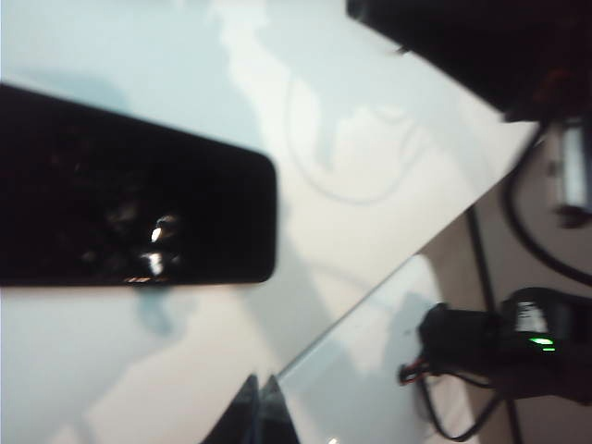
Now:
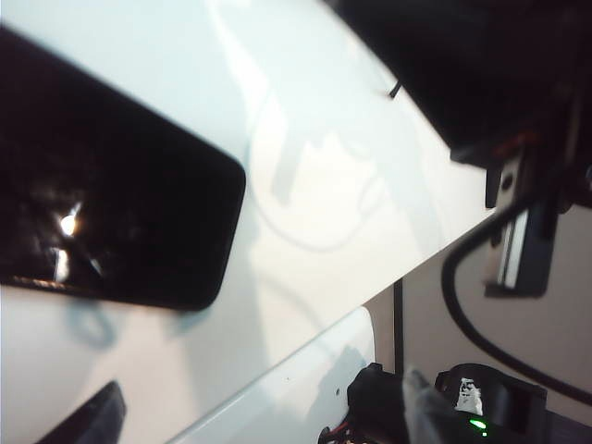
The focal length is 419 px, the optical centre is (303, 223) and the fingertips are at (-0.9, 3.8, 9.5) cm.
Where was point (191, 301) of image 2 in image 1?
[253, 275]
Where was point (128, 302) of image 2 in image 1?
[198, 283]
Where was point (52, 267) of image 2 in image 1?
[148, 267]
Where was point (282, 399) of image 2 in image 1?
[356, 344]
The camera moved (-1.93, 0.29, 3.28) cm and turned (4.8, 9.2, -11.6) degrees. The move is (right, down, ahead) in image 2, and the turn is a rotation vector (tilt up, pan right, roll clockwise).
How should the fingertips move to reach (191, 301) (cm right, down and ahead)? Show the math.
Match in image 1: (253, 275)
Lens distortion: small, but the shift is too small to rely on once the turn is undone
Estimated depth: about 19.5 cm
Right of the camera = (x - centre x) * depth / focal length = (191 - 303) * 19.5 / 419 = -5.2 cm
Down from the camera = (y - centre y) * depth / focal length = (301 - 223) * 19.5 / 419 = 3.6 cm
Offset = (right, down, depth) - fingertips = (-5.2, 3.6, 19.5) - (-0.9, 3.8, 9.5) = (-4.3, -0.2, 10.0) cm
Between the fingers? no
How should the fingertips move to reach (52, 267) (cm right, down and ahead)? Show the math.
Match in image 1: (148, 267)
Lens distortion: small
Without the rotation = (148, 267) rotated by (-4.8, -9.2, 11.6) degrees = (54, 265)
Parallax in x = 54 - 52 = 2 px, too small to triangulate
Estimated depth: about 14.5 cm
Right of the camera = (x - centre x) * depth / focal length = (52 - 303) * 14.5 / 419 = -8.7 cm
Down from the camera = (y - centre y) * depth / focal length = (267 - 223) * 14.5 / 419 = 1.5 cm
Offset = (right, down, depth) - fingertips = (-8.7, 1.5, 14.5) - (-0.9, 3.8, 9.5) = (-7.8, -2.3, 5.0) cm
Between the fingers? no
